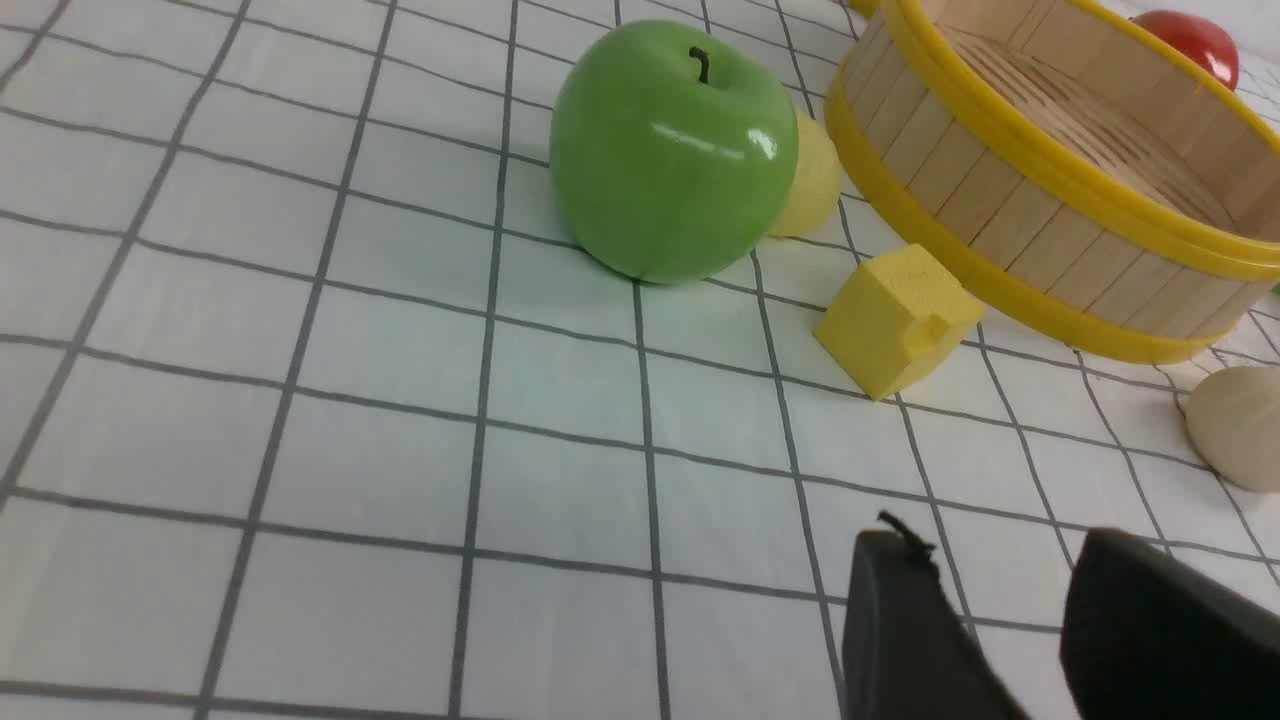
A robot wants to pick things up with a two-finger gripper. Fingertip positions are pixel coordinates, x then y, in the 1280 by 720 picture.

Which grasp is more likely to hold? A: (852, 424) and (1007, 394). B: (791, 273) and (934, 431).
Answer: B

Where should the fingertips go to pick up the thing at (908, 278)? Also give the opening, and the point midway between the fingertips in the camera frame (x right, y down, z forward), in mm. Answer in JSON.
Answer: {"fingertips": [[801, 260], [976, 425]], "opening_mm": 84, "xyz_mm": [83, -11, 315]}

